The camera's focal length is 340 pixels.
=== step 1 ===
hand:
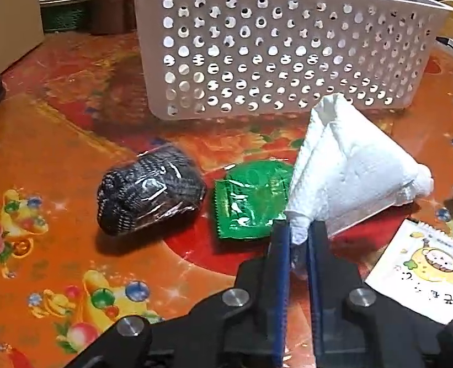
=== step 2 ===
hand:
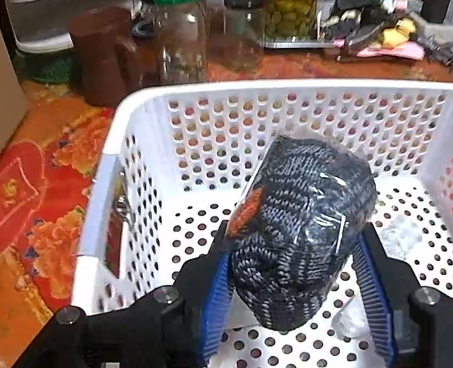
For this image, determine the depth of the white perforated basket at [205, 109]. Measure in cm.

about 25.9 cm

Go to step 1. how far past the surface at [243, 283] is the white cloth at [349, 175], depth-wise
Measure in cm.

about 4.4 cm

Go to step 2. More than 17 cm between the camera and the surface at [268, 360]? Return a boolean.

true

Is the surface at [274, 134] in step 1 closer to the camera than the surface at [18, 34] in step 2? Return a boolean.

true

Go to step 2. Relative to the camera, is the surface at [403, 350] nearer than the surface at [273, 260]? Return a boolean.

true

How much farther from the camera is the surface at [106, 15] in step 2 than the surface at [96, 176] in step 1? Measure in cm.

14.2 cm

